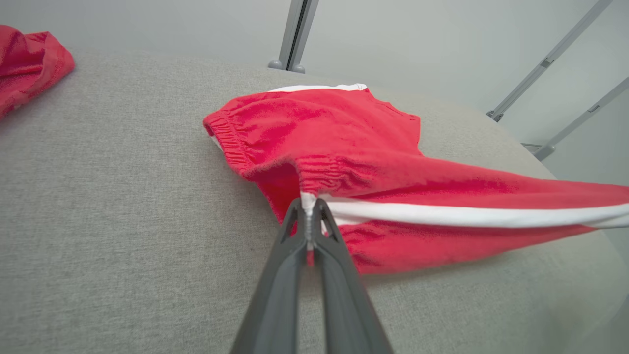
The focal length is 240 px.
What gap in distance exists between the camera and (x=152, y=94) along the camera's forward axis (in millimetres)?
254

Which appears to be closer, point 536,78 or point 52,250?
point 52,250

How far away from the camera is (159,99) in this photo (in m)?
0.25

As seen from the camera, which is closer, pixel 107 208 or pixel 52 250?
pixel 52 250

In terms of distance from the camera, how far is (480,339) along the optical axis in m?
0.21

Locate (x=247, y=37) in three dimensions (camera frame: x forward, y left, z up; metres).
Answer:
(0.618, 0.177, 0.396)

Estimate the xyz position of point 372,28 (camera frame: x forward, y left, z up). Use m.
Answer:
(0.677, -0.161, 0.460)

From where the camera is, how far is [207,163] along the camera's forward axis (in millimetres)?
215

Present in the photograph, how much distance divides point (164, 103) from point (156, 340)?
0.22 metres

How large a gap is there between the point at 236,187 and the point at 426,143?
0.970 feet

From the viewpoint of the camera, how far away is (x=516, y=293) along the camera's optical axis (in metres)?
0.25

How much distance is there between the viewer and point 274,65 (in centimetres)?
68.8

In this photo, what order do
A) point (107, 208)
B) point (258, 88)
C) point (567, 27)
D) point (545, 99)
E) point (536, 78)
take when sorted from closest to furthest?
point (107, 208)
point (258, 88)
point (567, 27)
point (536, 78)
point (545, 99)

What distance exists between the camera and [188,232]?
6.88 inches

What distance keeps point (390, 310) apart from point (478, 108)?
120.3 cm

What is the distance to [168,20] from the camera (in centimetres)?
54.0

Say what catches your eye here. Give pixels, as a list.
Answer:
- garment (344, 142)

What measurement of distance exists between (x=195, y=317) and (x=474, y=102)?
1.26 m
